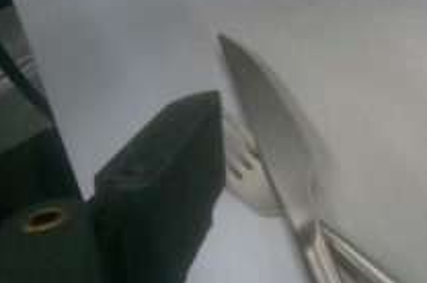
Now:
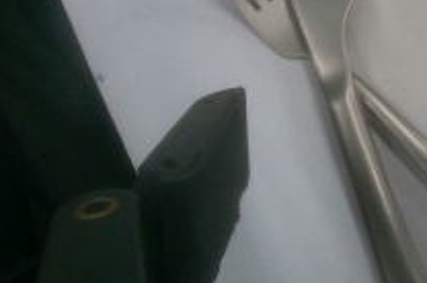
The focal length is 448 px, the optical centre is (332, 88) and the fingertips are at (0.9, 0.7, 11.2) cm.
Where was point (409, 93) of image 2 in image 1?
[372, 233]
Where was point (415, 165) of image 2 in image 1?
out of view
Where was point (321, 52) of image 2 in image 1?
[293, 206]
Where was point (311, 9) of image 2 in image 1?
[282, 171]
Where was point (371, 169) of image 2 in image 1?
out of view
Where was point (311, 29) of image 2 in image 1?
[284, 188]
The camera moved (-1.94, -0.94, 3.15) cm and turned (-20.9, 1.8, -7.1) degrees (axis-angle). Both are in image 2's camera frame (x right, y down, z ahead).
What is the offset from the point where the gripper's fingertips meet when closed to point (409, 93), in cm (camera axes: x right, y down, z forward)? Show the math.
In image 1: (372, 233)
Lens distortion: small
Without the rotation = (372, 233) rotated by (20.9, -1.8, 7.1) degrees = (349, 68)
Disparity in x = 349 - 409 = -60 px
Pixels from centre = 349 - 332 = 17 px
Depth = (focal length * move right - pixels from centre * move ahead) / disparity = (448 * (-1.94) - 17 * 3.15) / (-60) = (-869.12 - 53.55) / (-60) = -922.67 / (-60) = 15.4 cm
Right of the camera = (x - centre x) * depth / focal length = (409 - 332) * 15.4 / 448 = 2.6 cm
Down from the camera = (y - centre y) * depth / focal length = (93 - 88) * 15.4 / 448 = 0.2 cm
Offset = (right, down, depth) - fingertips = (2.6, 0.2, 15.4) - (0.9, 0.7, 11.2) = (1.7, -0.5, 4.2) cm
Would the fingertips close on that exact spot? no
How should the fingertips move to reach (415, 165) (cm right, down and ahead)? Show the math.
In image 1: out of view, so can't triangulate
Estimated depth: about 14.6 cm
Right of the camera = (x - centre x) * depth / focal length = (415 - 332) * 14.6 / 448 = 2.7 cm
Down from the camera = (y - centre y) * depth / focal length = (165 - 88) * 14.6 / 448 = 2.5 cm
Offset = (right, down, depth) - fingertips = (2.7, 2.5, 14.6) - (0.9, 0.7, 11.2) = (1.8, 1.8, 3.4) cm
Would the fingertips close on that exact spot? no
